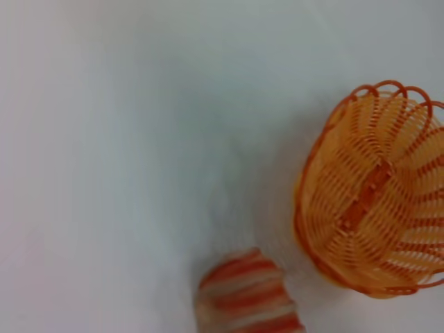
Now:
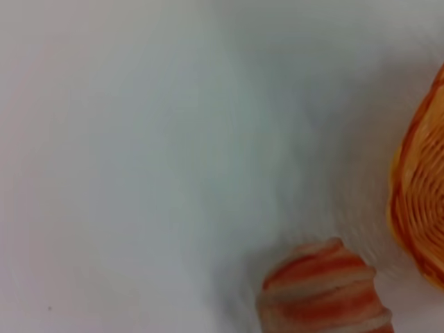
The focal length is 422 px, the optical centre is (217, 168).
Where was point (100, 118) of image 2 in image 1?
[57, 153]
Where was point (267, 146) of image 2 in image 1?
[199, 176]
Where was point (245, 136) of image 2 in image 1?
[181, 168]
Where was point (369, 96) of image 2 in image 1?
[277, 137]
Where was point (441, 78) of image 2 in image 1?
[330, 123]
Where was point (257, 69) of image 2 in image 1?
[190, 114]
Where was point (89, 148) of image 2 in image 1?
[48, 178]
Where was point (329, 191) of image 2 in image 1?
[248, 211]
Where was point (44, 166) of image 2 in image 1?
[8, 194]
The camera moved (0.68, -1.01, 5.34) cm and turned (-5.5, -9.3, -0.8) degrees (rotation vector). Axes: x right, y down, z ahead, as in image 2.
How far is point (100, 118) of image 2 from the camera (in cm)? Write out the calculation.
Same point in image 1: (57, 153)
Lens distortion: small
Without the rotation = (57, 153) rotated by (5.5, 9.3, 0.8) degrees = (131, 112)
Shift in x = 131 − 100 = 31 px
Pixels from centre = 131 − 217 = -86 px
Depth = (focal length × move right − pixels from centre × move ahead) / shift = (422 × 0.68 − (-86) × 5.34) / 31 = (286.96 − (-459.24)) / 31 = 746.2 / 31 = 24.1 cm
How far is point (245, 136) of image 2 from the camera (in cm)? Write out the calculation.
Same point in image 1: (181, 168)
Lens distortion: small
Without the rotation = (181, 168) rotated by (5.5, 9.3, 0.8) degrees = (250, 127)
Shift in y = 127 − 136 = -9 px, too small to triangulate
Depth ≈ 24.3 cm
